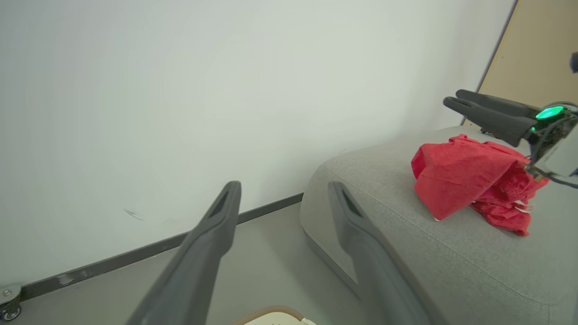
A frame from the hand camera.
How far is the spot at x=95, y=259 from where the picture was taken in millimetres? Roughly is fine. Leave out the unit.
641
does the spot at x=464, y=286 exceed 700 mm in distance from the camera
nope
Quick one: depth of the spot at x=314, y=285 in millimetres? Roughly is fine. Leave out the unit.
711
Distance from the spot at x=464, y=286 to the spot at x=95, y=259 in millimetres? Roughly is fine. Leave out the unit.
951
